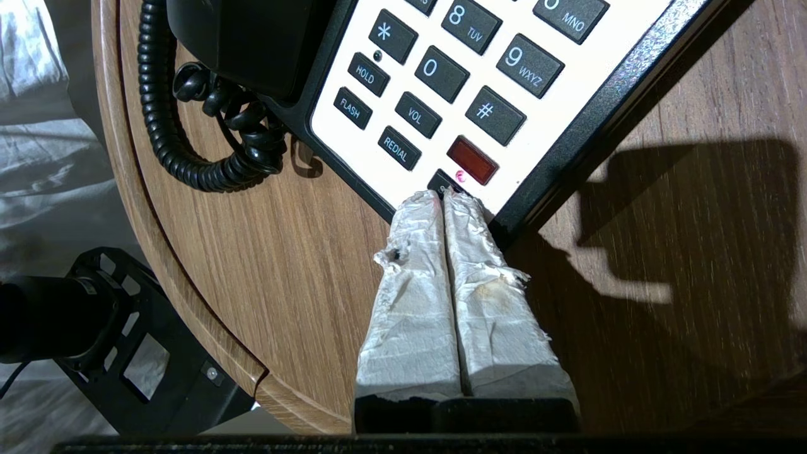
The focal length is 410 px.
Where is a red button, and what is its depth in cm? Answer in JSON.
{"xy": [472, 159], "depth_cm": 11.8}
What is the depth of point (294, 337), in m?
0.206
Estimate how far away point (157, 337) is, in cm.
43.8
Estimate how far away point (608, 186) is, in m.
0.132
